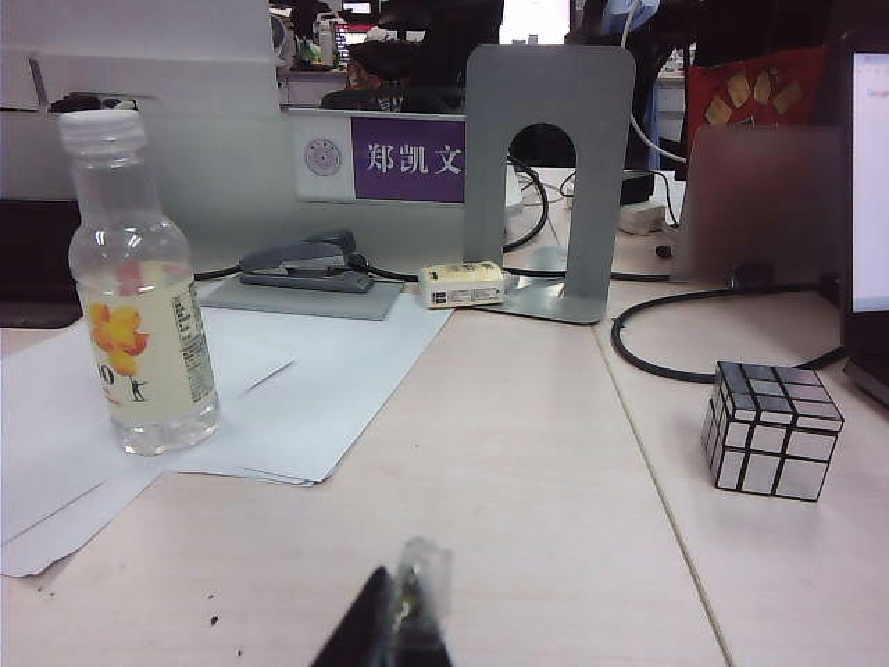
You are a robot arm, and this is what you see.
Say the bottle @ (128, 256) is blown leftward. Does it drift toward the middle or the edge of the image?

The edge

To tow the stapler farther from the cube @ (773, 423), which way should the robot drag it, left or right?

Left

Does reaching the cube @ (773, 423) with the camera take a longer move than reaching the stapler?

No

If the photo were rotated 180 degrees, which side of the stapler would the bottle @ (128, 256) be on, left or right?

Right

